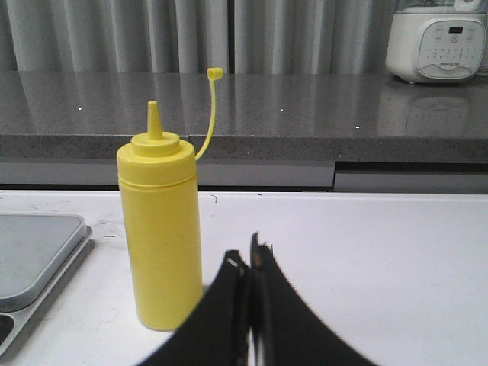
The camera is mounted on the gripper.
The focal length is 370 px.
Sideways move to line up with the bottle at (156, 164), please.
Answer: 2.6 inches left or so.
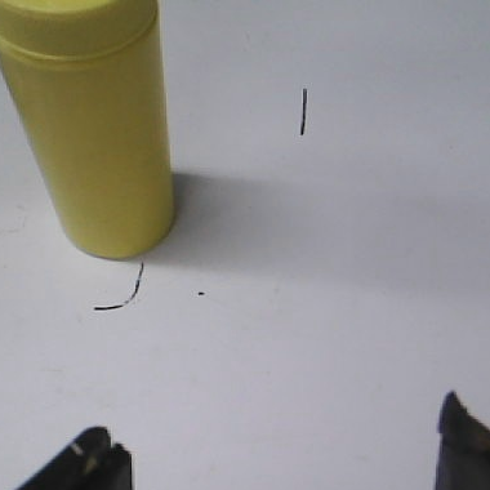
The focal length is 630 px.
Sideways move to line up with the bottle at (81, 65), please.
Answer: 2.7 inches left or so.
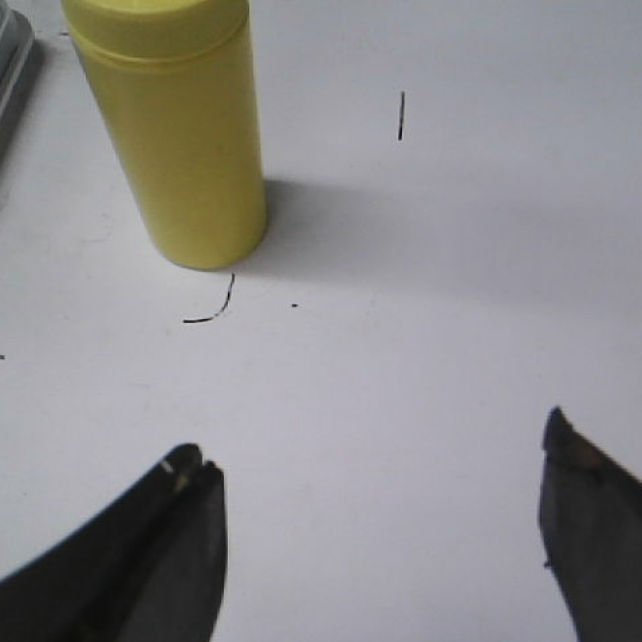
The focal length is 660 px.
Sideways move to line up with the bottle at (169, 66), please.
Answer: 2.7 inches left or so.
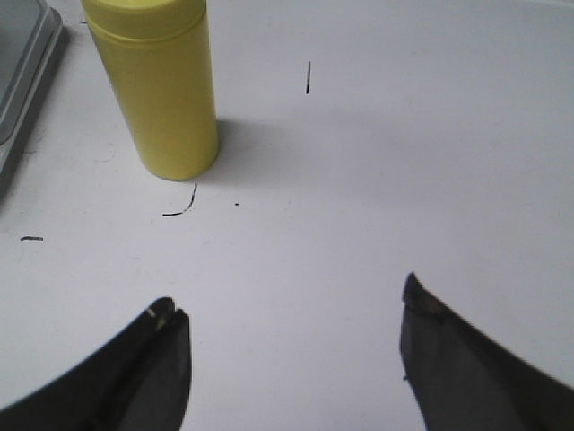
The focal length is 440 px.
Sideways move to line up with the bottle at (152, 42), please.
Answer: 2.7 inches left or so.
